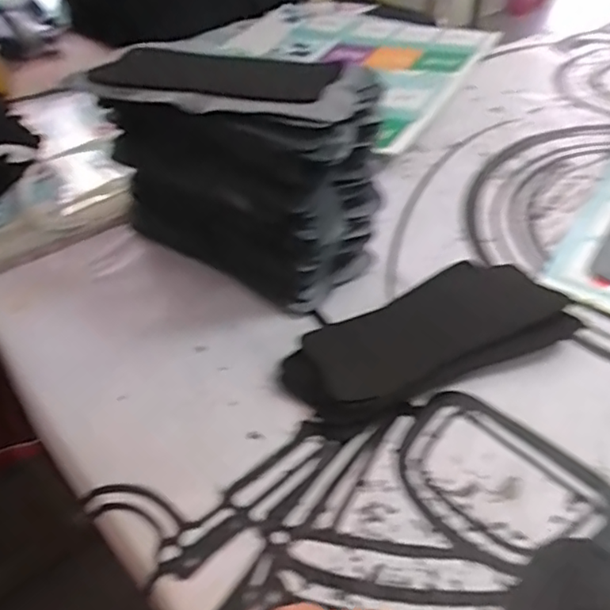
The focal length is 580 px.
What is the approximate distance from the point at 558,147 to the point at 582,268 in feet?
0.696

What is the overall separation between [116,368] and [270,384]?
0.378ft

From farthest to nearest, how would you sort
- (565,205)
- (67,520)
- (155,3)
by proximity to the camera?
1. (67,520)
2. (155,3)
3. (565,205)

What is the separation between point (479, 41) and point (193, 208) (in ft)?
2.048

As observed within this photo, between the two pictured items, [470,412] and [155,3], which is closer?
[470,412]

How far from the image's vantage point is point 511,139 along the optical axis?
2.124 feet

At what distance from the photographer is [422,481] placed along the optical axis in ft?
1.119

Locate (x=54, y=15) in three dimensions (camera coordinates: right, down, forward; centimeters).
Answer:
(-43.3, -50.1, 100.4)

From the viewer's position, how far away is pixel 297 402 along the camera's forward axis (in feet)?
1.264

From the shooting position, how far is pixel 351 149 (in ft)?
1.264

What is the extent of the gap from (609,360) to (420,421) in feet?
0.461

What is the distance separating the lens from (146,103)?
0.408 m

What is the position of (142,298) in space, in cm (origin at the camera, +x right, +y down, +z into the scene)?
(-13.5, -0.6, 48.1)

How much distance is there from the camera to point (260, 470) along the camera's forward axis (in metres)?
0.352

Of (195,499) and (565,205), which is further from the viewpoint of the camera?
(565,205)

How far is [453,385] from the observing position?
1.257 feet

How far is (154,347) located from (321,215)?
0.525 ft

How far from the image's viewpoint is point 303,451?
1.184 feet

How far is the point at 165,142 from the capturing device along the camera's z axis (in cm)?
44.1

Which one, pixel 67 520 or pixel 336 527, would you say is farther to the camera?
pixel 67 520

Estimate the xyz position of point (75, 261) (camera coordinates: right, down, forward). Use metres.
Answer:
(-0.208, -0.039, 0.526)

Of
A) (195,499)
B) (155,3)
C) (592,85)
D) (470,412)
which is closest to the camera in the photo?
(195,499)

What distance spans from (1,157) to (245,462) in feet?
1.381
